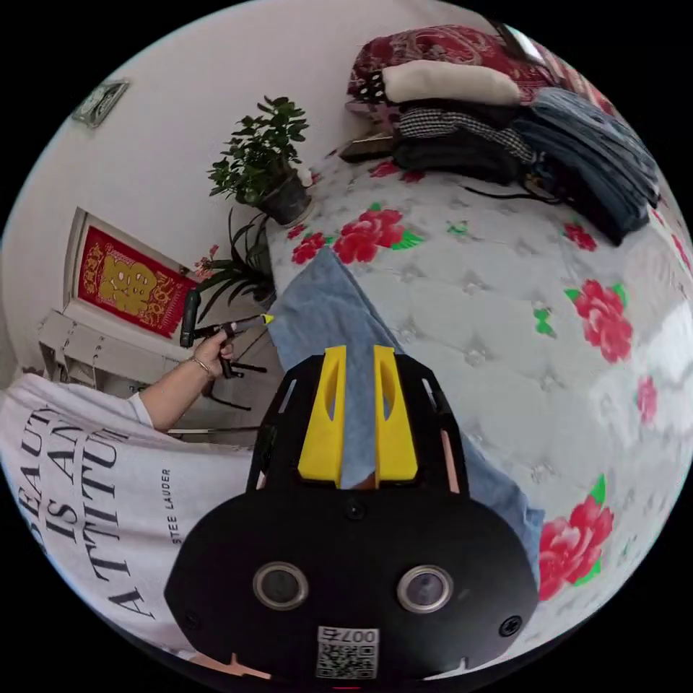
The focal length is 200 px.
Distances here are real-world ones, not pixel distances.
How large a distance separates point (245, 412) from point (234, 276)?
1372 mm

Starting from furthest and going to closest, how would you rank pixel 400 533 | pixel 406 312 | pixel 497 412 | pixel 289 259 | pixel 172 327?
pixel 172 327 → pixel 289 259 → pixel 406 312 → pixel 497 412 → pixel 400 533

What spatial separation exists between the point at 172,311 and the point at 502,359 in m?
2.201

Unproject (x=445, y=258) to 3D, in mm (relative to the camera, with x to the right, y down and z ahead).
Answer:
(204, -205, 379)

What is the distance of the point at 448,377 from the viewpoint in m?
0.312

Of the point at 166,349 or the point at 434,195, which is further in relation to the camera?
the point at 166,349

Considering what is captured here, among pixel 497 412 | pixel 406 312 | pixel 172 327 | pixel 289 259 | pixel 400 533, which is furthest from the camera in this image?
pixel 172 327

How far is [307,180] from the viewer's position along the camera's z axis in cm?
88.4

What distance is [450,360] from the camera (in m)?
0.318

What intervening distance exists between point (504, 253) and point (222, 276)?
1.330 m

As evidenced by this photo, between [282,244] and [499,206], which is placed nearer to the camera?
[499,206]

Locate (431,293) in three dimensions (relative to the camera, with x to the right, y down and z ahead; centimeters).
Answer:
(16.1, -12.0, 37.2)

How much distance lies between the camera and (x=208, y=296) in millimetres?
1232

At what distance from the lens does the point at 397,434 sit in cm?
7.0

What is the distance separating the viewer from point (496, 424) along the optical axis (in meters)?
0.252

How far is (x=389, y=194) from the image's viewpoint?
53.9 cm

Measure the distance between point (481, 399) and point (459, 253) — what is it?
11.82 inches

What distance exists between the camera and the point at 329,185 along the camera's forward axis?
2.499 feet

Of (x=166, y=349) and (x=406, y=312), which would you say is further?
(x=166, y=349)

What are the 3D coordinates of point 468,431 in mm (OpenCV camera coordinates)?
(184, 119, 269)

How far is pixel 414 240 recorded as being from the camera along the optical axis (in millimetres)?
430

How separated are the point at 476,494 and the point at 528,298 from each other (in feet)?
1.157

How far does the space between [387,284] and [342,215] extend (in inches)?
15.42
